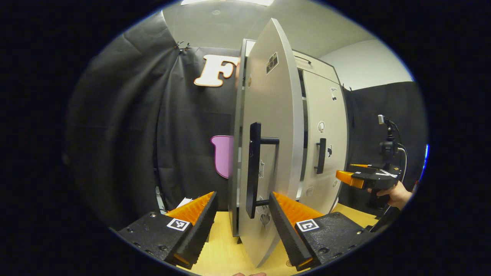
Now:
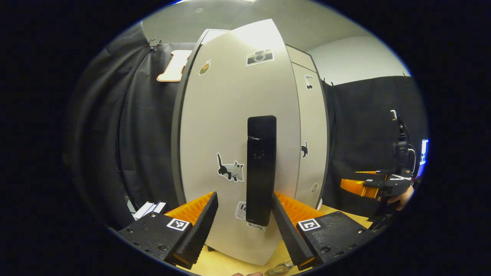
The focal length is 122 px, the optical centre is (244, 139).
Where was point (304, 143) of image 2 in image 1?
[329, 146]
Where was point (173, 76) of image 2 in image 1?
[210, 81]
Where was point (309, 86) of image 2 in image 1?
[335, 99]
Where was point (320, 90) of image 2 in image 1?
[343, 102]
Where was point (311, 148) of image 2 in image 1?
[335, 150]
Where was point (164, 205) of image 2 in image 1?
hidden
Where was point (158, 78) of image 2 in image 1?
[196, 82]
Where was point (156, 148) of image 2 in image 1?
[195, 148]
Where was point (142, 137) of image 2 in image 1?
[180, 137]
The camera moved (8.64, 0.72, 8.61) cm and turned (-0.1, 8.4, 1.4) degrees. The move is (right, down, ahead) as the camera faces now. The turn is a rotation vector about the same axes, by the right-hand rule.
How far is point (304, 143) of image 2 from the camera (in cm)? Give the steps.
In image 1: (329, 146)
Lens distortion: too large to triangulate
Depth ≈ 32.4 cm
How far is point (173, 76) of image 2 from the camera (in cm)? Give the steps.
In image 1: (210, 81)
Lens distortion: too large to triangulate
Depth ≈ 50.5 cm
